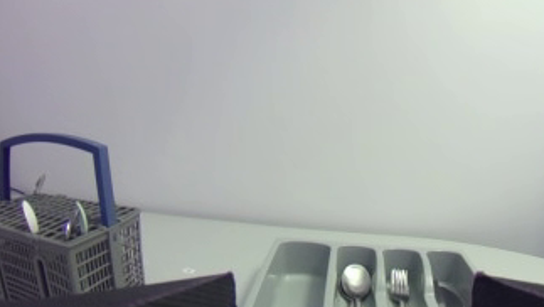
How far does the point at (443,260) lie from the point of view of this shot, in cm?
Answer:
Its depth is about 51.6 centimetres.
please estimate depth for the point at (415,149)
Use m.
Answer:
It's 0.746 metres away.
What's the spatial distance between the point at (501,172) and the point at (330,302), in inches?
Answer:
That's roughly 21.7 inches.
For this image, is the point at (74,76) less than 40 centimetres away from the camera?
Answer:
No.
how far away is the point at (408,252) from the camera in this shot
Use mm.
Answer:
Its depth is about 526 millimetres.
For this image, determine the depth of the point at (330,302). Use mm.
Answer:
Depth: 388 millimetres.
